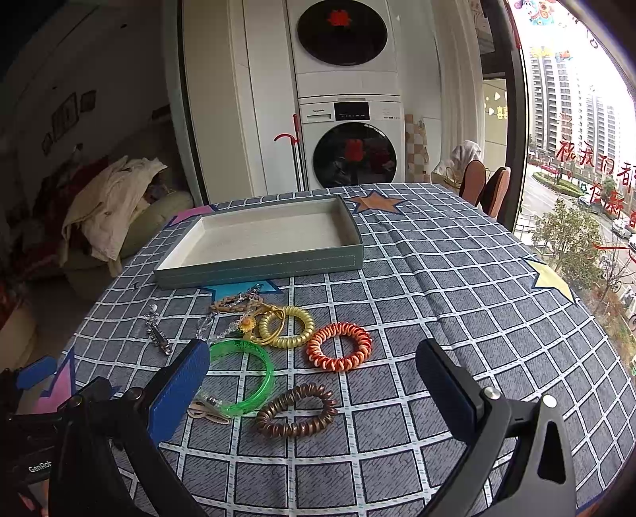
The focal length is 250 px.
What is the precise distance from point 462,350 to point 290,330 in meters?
0.171

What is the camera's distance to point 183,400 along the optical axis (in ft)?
0.245

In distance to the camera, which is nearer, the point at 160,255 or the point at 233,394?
the point at 233,394

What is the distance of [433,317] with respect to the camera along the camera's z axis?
0.230m

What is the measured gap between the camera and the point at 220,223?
1.593 ft

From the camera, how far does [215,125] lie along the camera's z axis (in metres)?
0.988

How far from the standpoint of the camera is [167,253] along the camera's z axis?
1.147ft

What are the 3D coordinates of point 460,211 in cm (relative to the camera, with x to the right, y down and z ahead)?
(32.4, -13.1, 44.7)

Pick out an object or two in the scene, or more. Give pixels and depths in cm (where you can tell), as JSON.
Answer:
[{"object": "brown coil tie", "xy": [296, 410]}, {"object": "teal tray", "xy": [258, 269], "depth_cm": 30.5}]

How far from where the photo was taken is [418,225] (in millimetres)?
406

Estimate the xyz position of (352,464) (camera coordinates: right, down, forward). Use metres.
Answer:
(0.028, 0.131, 0.127)

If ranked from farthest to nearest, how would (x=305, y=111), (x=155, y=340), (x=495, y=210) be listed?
(x=305, y=111) → (x=495, y=210) → (x=155, y=340)

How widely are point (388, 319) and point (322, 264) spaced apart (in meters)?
0.111

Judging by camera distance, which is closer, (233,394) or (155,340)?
(233,394)

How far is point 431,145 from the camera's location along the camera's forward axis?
4.389 feet

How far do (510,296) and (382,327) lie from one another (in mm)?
182

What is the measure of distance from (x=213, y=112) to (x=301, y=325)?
1.190 meters

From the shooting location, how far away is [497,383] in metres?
0.150
